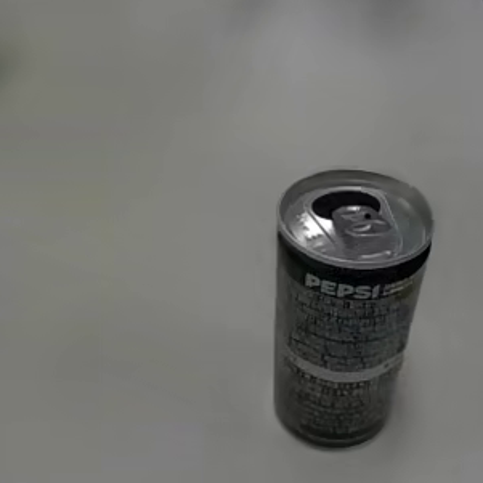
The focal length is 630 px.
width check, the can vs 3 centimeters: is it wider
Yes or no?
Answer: yes
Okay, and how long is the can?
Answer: 11.2 centimeters
